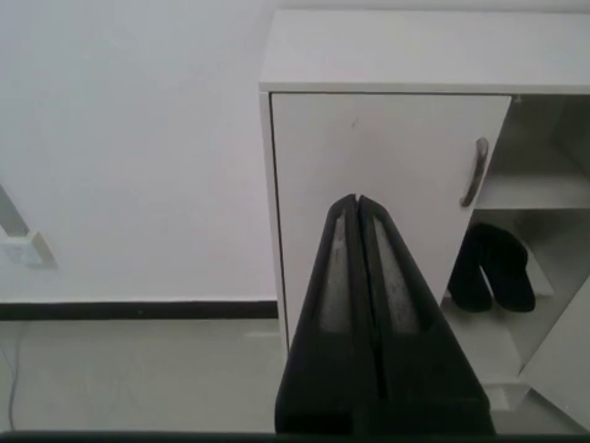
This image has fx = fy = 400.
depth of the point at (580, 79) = 381 mm
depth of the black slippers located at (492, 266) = 731 mm
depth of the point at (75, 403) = 945 mm
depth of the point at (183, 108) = 701 mm
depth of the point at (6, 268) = 980 mm
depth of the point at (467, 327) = 887 mm
